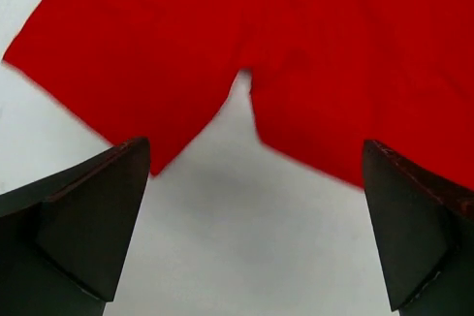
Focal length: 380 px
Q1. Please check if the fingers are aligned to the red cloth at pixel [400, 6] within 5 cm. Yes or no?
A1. no

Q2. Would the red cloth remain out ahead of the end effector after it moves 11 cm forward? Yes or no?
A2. yes

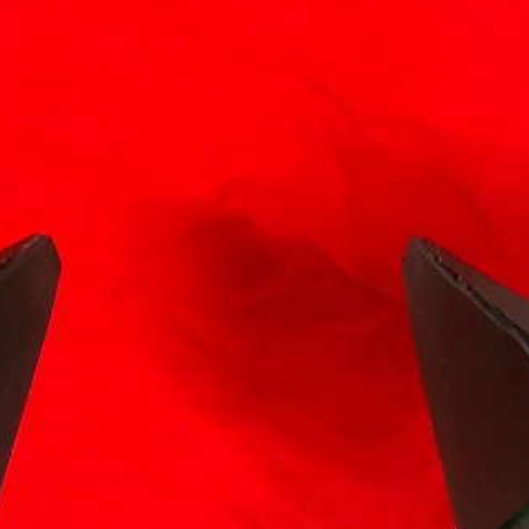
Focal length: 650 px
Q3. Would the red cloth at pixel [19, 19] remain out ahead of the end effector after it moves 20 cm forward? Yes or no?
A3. no

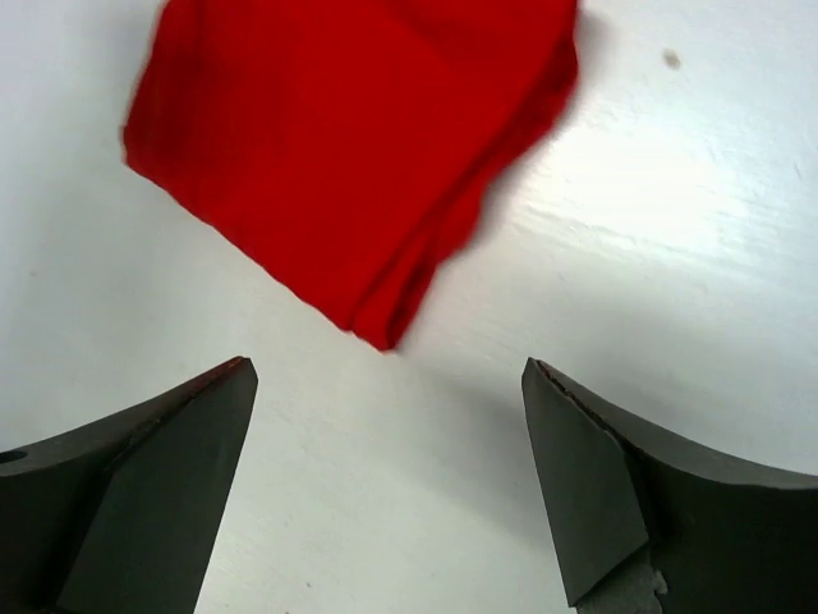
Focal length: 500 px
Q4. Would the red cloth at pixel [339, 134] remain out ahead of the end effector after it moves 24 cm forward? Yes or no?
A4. no

